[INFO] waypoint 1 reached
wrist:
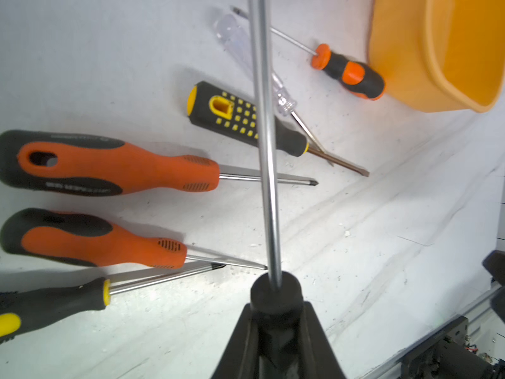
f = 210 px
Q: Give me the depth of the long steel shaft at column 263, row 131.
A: About 59 mm
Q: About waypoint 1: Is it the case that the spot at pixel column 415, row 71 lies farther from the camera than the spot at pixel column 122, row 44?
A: Yep
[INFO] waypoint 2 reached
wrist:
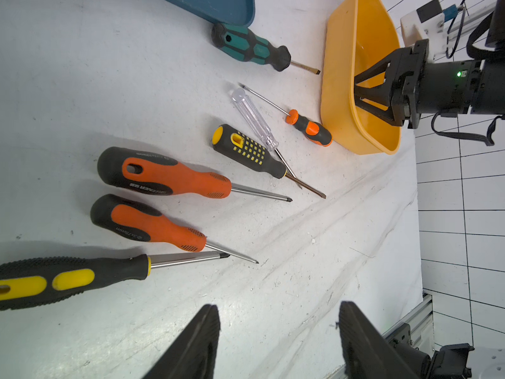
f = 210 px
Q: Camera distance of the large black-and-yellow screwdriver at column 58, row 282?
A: About 138 mm
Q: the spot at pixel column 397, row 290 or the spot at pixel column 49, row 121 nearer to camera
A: The spot at pixel column 49, row 121
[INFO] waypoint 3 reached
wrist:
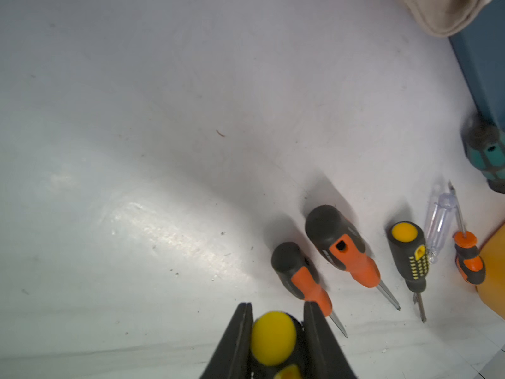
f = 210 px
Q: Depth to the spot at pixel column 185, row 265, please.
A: About 137 mm
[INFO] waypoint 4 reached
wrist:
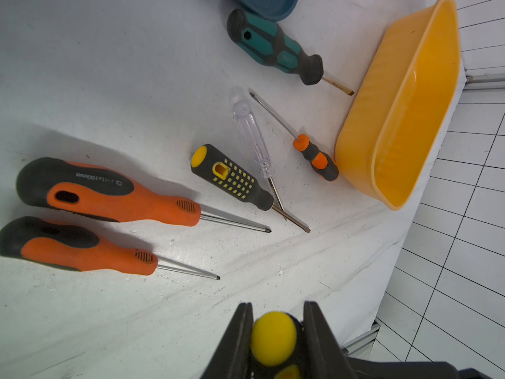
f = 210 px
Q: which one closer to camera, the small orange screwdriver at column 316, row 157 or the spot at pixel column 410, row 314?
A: The small orange screwdriver at column 316, row 157
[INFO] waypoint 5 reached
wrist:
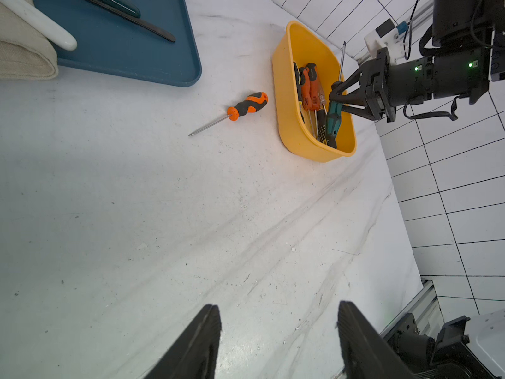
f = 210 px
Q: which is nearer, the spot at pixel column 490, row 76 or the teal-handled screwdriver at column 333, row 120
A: The spot at pixel column 490, row 76
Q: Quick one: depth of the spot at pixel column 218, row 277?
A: About 256 mm
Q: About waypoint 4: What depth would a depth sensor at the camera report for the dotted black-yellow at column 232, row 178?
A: About 181 mm
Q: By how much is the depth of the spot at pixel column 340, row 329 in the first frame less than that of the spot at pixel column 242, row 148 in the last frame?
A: 88 mm
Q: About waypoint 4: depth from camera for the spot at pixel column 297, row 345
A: About 66 mm
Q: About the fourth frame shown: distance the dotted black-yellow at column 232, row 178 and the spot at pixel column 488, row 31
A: About 672 mm
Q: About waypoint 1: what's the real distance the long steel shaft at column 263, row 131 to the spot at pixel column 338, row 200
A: About 179 mm
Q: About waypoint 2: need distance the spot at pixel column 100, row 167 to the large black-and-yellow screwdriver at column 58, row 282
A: About 69 mm
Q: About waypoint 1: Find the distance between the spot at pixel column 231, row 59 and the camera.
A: About 156 mm
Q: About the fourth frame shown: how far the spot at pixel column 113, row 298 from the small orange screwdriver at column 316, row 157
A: About 228 mm
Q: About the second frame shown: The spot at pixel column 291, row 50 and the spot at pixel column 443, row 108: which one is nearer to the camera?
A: The spot at pixel column 443, row 108
